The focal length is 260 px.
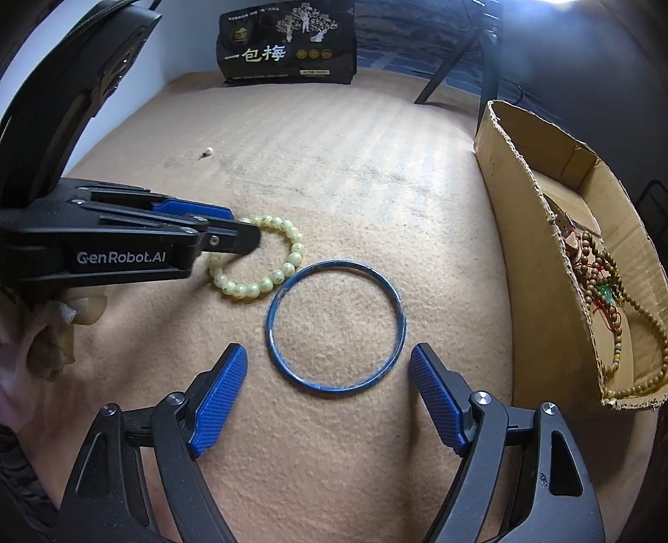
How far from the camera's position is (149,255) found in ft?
0.226

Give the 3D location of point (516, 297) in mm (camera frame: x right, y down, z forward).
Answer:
(109, 12, 120)

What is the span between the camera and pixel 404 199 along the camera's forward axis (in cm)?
17.1

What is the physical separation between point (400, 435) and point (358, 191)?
15.5 centimetres

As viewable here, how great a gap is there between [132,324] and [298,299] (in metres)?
0.111

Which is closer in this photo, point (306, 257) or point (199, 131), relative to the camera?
point (306, 257)

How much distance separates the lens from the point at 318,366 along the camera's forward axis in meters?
0.116

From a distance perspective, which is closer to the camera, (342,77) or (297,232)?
(297,232)

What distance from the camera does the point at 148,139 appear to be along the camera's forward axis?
0.260 meters

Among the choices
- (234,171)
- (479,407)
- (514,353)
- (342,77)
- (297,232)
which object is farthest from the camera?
(342,77)

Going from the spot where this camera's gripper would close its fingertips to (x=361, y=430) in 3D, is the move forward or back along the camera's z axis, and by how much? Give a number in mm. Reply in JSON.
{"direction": "back", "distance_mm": 29}

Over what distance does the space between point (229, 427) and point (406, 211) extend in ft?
0.546

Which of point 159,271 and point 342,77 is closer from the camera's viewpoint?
point 159,271

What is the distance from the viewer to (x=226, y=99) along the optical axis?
0.304 metres

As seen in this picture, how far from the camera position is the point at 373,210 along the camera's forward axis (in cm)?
16.6

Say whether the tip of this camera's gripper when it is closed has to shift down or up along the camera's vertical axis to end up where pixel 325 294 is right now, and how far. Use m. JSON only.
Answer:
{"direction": "up", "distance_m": 0.028}

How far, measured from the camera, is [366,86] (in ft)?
1.017

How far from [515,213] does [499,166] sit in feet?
0.152

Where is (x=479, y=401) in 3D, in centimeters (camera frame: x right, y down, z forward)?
(5.1, 4.1, 6.8)

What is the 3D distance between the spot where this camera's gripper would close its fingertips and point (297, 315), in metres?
0.024

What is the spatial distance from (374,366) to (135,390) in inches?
5.32

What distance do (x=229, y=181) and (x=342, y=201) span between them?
0.096 meters

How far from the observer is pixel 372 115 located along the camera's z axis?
0.247 metres

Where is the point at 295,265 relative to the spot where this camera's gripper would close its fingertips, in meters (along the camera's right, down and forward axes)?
(-0.020, -0.043, 0.015)

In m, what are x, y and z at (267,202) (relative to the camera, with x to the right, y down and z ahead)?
(-0.043, -0.053, 0.173)

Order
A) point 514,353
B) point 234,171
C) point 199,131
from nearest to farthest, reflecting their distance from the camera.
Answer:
point 514,353 → point 234,171 → point 199,131

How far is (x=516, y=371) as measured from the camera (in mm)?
104
